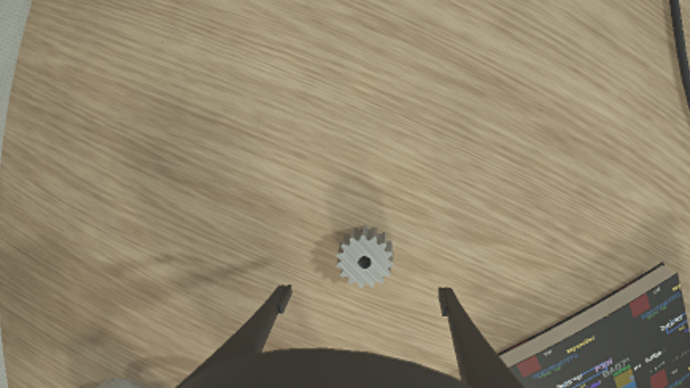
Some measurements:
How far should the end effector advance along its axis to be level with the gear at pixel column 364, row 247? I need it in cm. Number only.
7.3
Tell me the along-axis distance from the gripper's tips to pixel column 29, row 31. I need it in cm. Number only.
8.6
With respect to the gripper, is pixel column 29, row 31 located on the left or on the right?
left
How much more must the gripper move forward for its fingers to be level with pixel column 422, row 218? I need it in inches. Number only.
3.5
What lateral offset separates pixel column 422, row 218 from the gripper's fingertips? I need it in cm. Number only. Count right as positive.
+3.0
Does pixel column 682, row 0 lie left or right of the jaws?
right
